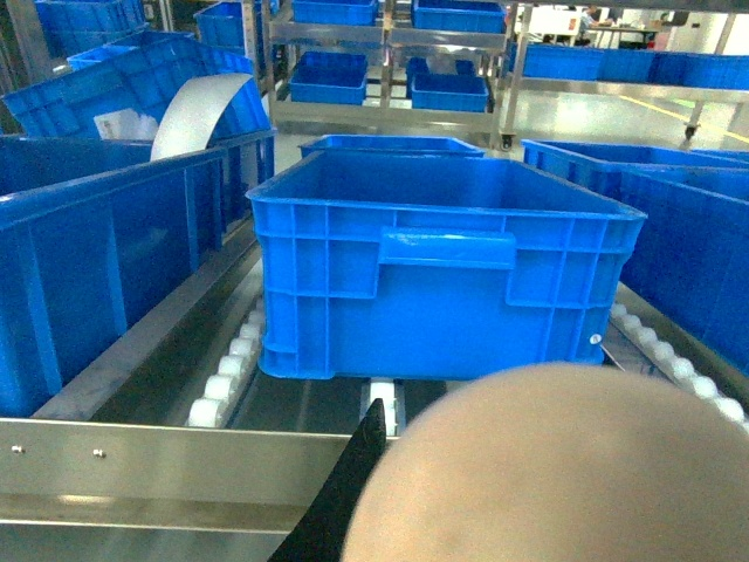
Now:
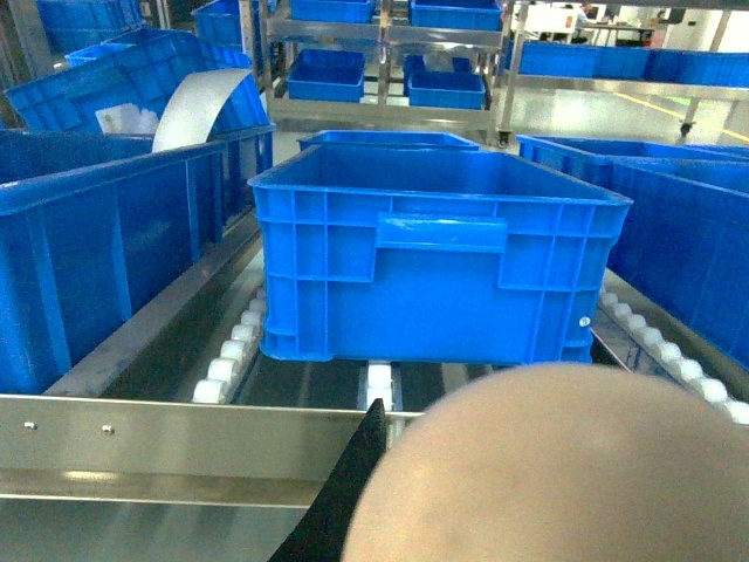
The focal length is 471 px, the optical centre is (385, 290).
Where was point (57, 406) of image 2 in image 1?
[46, 430]
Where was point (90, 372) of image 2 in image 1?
[82, 393]
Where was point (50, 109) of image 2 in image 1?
[48, 114]
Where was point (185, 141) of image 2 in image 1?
[184, 147]
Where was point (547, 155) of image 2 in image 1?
[552, 161]
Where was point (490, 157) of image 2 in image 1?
[496, 165]
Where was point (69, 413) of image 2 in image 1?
[59, 437]
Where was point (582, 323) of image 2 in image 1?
[593, 341]
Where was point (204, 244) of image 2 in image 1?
[203, 252]
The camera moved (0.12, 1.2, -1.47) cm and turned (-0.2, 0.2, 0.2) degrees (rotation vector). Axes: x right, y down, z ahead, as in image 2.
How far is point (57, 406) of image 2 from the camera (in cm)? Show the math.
Match in image 1: (46, 430)
Lens distortion: small
Corrected for the turn = (46, 430) rotated by (0.2, -0.2, -0.2) degrees = (44, 430)
Parallax in y = 430 - 406 = 24 px
Pixels from centre = 430 - 290 = 140 px
Depth = (focal length * move down - pixels from centre * move ahead) / parallax = (471 * 1.2 - 140 * (-1.47)) / 24 = (565.2 - (-205.8)) / 24 = 771 / 24 = 32.1 cm
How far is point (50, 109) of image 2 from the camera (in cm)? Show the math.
Match in image 1: (48, 114)
Lens distortion: small
Corrected for the turn = (48, 114) rotated by (0.2, -0.2, -0.2) degrees = (44, 113)
Parallax in x = 44 - 50 = -6 px, too small to triangulate
Depth by eye ≈ 76.1 cm
